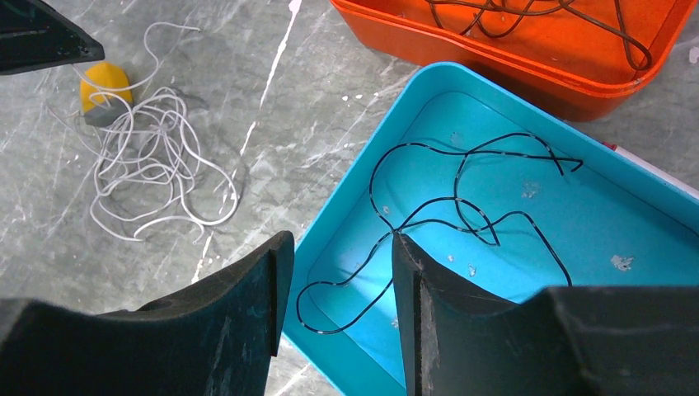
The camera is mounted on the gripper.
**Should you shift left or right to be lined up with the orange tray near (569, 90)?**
For the orange tray near (569, 90), it's right.

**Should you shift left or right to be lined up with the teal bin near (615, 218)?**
For the teal bin near (615, 218), it's right.

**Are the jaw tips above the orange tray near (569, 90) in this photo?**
No.

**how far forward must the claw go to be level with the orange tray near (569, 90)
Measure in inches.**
2.8in.

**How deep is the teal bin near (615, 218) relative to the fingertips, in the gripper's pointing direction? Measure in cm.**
Approximately 4.1cm.

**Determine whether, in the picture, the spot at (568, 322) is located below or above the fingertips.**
The spot at (568, 322) appears below the fingertips in the picture.

